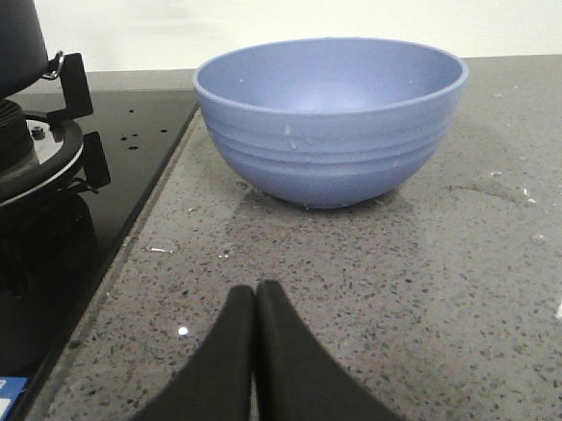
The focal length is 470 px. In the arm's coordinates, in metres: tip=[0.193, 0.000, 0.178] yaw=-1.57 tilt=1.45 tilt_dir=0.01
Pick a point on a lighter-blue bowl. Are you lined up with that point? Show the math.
Lighter-blue bowl: at (332, 118)
Spot straight below the gripper: below the image
Gap right in the image ≈ 0.034 m
Gap up in the image ≈ 0.102 m
Image right, in the arm's axes = (cos(yaw), sin(yaw)) = (cos(-1.57), sin(-1.57)) = (0.001, -1.000)
Image up, in the arm's axes = (-sin(yaw), cos(yaw)) = (1.000, 0.001)
Move = gap right * image right + gap up * image up = 0.034 * (0.001, -1.000) + 0.102 * (1.000, 0.001) = (0.102, -0.034) m
New position = tip + move = (0.193, 0.000) + (0.102, -0.034) = (0.295, -0.034) m
Length of the move = sqrt(0.102^2 + (-0.034)^2) = 0.108 m
Lined up (within 0.02 m)? 0.108 >= 0.02, so no
